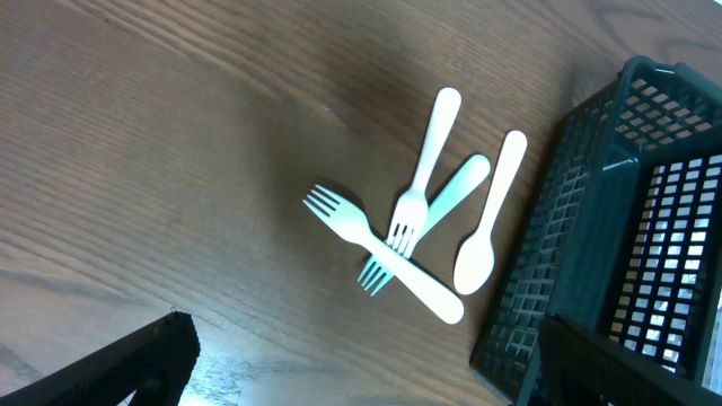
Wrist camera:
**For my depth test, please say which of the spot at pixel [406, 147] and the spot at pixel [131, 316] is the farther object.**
spot at pixel [406, 147]

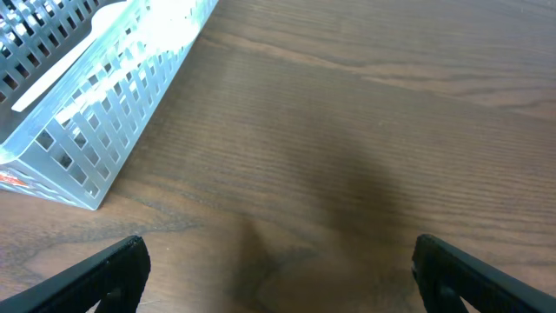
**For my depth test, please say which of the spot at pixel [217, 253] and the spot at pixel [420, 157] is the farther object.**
spot at pixel [420, 157]

